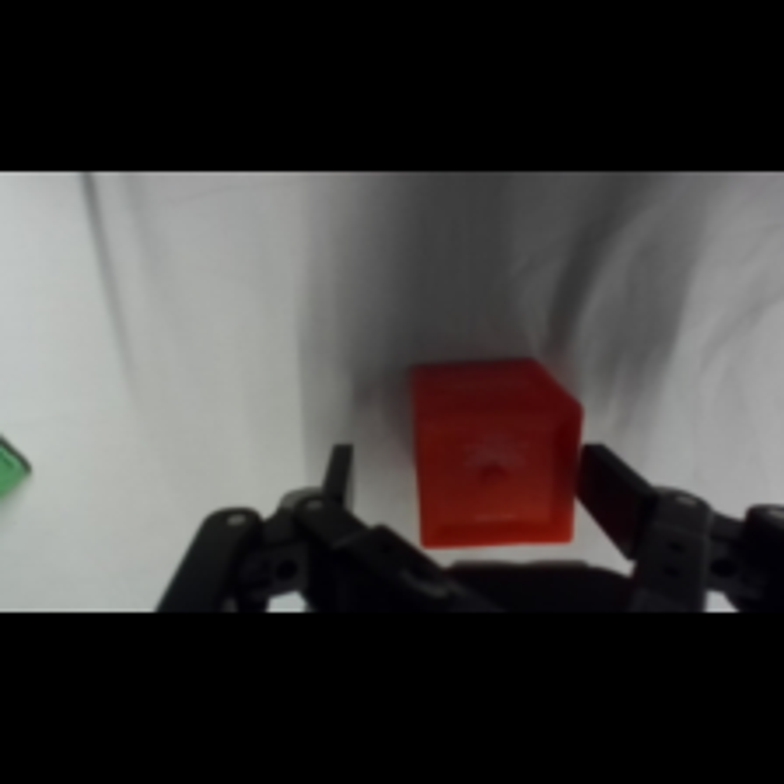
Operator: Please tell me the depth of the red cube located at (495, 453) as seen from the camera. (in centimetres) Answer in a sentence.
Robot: The red cube located at (495, 453) appears at a camera distance of 15 cm.
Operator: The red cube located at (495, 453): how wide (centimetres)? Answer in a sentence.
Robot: The real-world width of the red cube located at (495, 453) is close to 6 cm.
